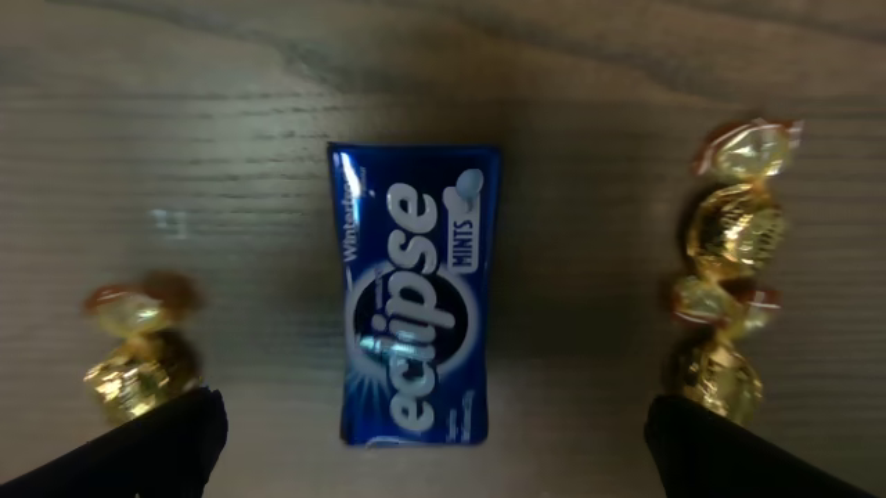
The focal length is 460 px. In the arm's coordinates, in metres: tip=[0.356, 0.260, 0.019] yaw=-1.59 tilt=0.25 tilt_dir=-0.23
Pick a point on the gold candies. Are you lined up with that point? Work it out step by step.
Gold candies: at (731, 227)
Where the gripper would land: (440, 380)
Error right in the picture ≈ 0.074 m
Error up in the picture ≈ 0.033 m
Picture right, in the arm's axes = (cos(yaw), sin(yaw)) = (cos(-1.59), sin(-1.59)) = (-0.019, -1.000)
Picture up, in the arm's axes = (-sin(yaw), cos(yaw)) = (1.000, -0.019)
Move = error right × picture right + error up × picture up = 0.074 × (-0.019, -1.000) + 0.033 × (1.000, -0.019) = (0.032, -0.075) m
New position = tip + move = (0.356, 0.260) + (0.032, -0.075) = (0.388, 0.185) m
Length of the move = √(0.032² + (-0.075)²) = 0.082 m
Lined up (within 0.02 m)? 0.082 ≥ 0.02, so no
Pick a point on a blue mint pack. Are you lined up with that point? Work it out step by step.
Blue mint pack: at (414, 299)
Where the gripper would land: (440, 380)
Error right in the picture ≈ -0.006 m
Error up in the picture ≈ 0.019 m
Picture right, in the arm's axes = (cos(yaw), sin(yaw)) = (cos(-1.59), sin(-1.59)) = (-0.019, -1.000)
Picture up, in the arm's axes = (-sin(yaw), cos(yaw)) = (1.000, -0.019)
Move = error right × picture right + error up × picture up = -0.006 × (-0.019, -1.000) + 0.019 × (1.000, -0.019) = (0.019, 0.006) m
New position = tip + move = (0.356, 0.260) + (0.019, 0.006) = (0.375, 0.266) m
Length of the move = √(0.019² + 0.006²) = 0.01992 m
Lined up (within 0.02 m)? 0.01992 < 0.02, so yes
